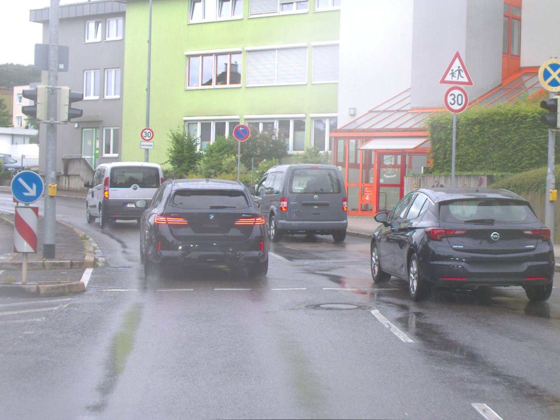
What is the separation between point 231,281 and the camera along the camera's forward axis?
17.3 meters

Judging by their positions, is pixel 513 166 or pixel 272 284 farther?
pixel 513 166

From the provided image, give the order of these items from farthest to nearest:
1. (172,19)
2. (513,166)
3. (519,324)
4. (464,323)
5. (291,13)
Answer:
(172,19), (291,13), (513,166), (519,324), (464,323)

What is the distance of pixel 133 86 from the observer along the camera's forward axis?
6639 centimetres

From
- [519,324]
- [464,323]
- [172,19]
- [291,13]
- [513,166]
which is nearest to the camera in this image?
[464,323]

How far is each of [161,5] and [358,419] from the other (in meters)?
55.1

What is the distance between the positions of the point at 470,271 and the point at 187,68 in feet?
154

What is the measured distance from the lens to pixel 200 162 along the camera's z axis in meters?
56.7

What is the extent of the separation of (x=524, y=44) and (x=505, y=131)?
1442cm

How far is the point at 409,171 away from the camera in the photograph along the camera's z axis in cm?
4042

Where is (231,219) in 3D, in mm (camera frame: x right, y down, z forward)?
(-706, 145, 17367)

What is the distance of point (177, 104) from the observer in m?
60.3

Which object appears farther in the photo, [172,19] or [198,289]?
[172,19]

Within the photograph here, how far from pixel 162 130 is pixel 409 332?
137 feet

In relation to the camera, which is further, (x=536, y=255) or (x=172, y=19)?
(x=172, y=19)

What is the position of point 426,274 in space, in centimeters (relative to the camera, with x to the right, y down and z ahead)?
(185, 81, 1511)

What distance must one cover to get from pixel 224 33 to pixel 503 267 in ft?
149

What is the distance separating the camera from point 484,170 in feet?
106

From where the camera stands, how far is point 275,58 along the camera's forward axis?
2212 inches

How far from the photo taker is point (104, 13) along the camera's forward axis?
67979 mm

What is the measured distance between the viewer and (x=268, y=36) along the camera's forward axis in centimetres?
5654

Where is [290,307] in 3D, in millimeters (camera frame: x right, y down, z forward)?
(122, 1163, 14400)

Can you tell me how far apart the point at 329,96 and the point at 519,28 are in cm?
1227
